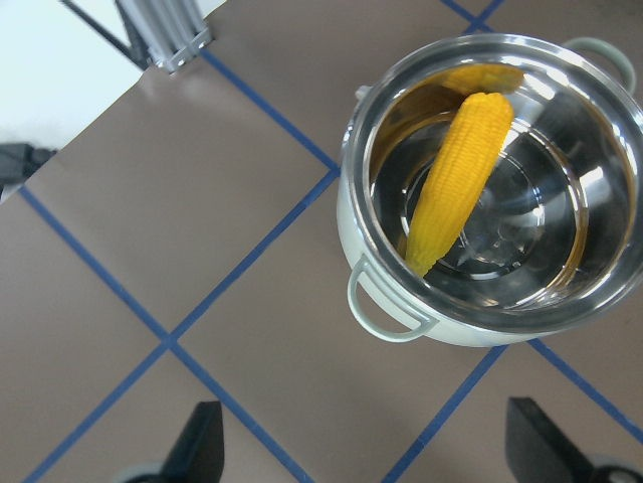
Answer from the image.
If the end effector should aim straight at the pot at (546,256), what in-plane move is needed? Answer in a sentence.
To line the gripper up with the pot, it should move 7.3 inches to the right and 0.8 inches up.
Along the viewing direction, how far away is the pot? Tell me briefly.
The camera is separated from the pot by 16.2 inches.
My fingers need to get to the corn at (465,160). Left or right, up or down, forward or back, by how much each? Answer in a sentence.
Measured from the fingertips in the gripper frame, the corn at (465,160) lies 4.1 inches to the right, 4.0 inches up and 9.2 inches forward.
